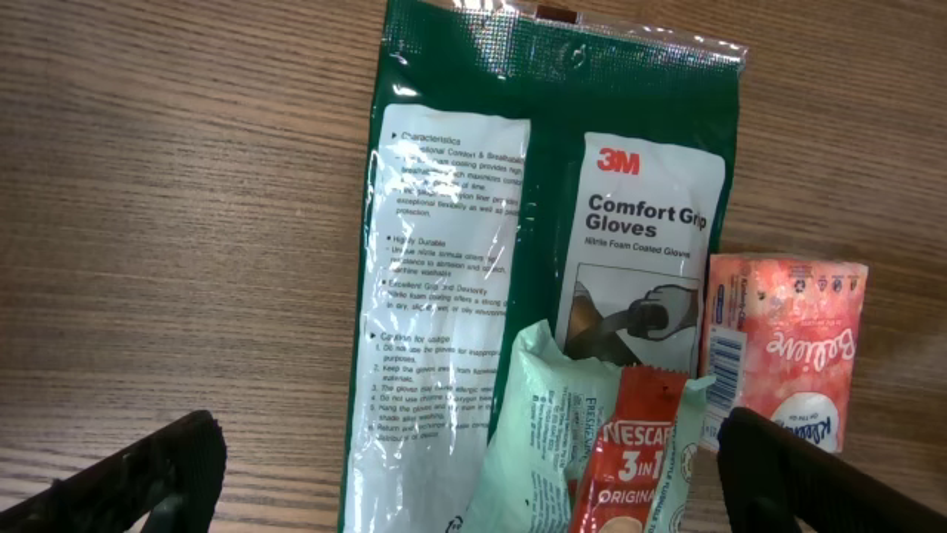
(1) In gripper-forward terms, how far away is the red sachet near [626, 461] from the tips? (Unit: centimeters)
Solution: 2.4 cm in the pointing direction.
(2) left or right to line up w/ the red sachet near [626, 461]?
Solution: My answer: right.
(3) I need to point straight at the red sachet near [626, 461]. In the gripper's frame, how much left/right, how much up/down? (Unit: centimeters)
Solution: You'd move 4.3 cm right and 3.3 cm down.
